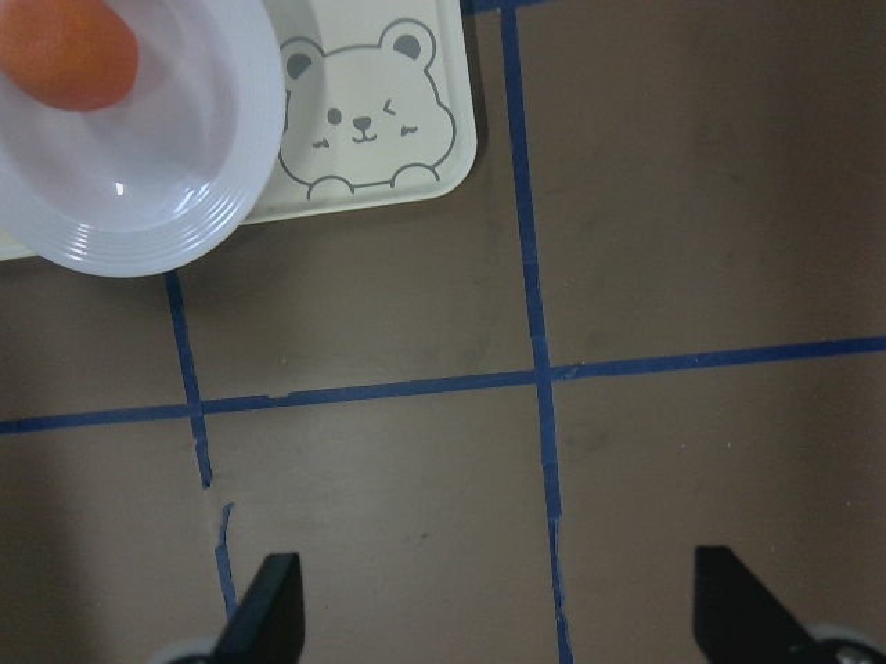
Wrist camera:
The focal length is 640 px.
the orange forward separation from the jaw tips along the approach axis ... 212 mm
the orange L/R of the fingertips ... left
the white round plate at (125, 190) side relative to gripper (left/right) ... left
